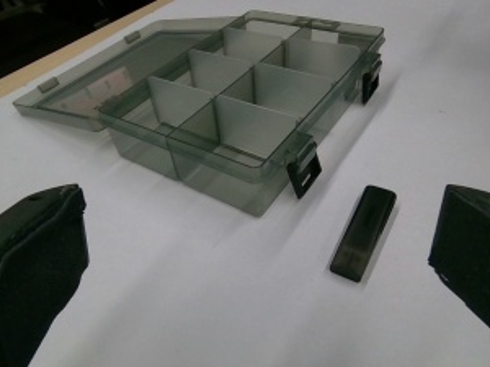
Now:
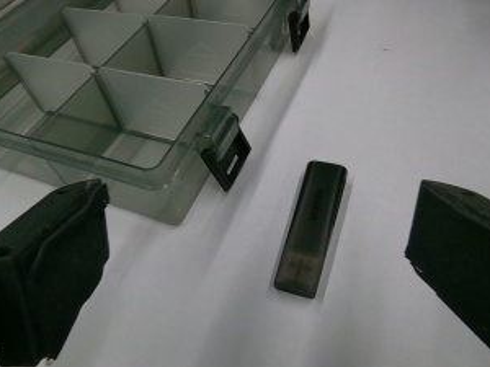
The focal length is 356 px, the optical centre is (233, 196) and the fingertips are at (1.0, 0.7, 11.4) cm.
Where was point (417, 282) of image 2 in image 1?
[443, 287]
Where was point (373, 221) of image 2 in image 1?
[413, 236]
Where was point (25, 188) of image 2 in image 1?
[143, 175]
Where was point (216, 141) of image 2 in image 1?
[299, 158]
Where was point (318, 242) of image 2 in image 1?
[367, 243]
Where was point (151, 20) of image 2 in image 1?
[256, 66]
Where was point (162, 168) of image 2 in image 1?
[262, 169]
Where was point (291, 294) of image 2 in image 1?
[342, 276]
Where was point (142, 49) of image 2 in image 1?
[246, 86]
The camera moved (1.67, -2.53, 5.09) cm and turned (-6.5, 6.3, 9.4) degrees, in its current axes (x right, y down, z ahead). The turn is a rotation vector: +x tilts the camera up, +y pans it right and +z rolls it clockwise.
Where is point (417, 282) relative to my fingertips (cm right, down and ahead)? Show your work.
In image 1: (443, 287)
Lens distortion: small
Corrected for the turn = (443, 287) rotated by (6.5, -6.3, -9.4) degrees = (398, 212)
Shift in y = 212 - 282 = -70 px
Pixels from centre = 212 - 196 = 16 px
Depth = (focal length * move down - pixels from centre * move ahead) / shift = (356 * (-2.53) - 16 * 5.09) / (-70) = (-900.68 - 81.44) / (-70) = -982.12 / (-70) = 14.0 cm
Right of the camera = (x - centre x) * depth / focal length = (417 - 233) * 14.0 / 356 = 7.2 cm
Down from the camera = (y - centre y) * depth / focal length = (282 - 196) * 14.0 / 356 = 3.4 cm
Offset = (right, down, depth) - fingertips = (7.2, 3.4, 14.0) - (1.0, 0.7, 11.4) = (6.2, 2.7, 2.6) cm
Between the fingers? no
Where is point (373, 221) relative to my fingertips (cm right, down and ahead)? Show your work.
In image 1: (413, 236)
Lens distortion: small
Corrected for the turn = (413, 236) rotated by (6.5, -6.3, -9.4) degrees = (367, 169)
Shift in y = 169 - 221 = -52 px
Pixels from centre = 169 - 196 = -27 px
Depth = (focal length * move down - pixels from centre * move ahead) / shift = (356 * (-2.53) - (-27) * 5.09) / (-52) = (-900.68 - (-137.43)) / (-52) = -763.25 / (-52) = 14.7 cm
Right of the camera = (x - centre x) * depth / focal length = (373 - 233) * 14.7 / 356 = 5.8 cm
Down from the camera = (y - centre y) * depth / focal length = (221 - 196) * 14.7 / 356 = 1.0 cm
Offset = (right, down, depth) - fingertips = (5.8, 1.0, 14.7) - (1.0, 0.7, 11.4) = (4.8, 0.3, 3.3) cm
Between the fingers? no
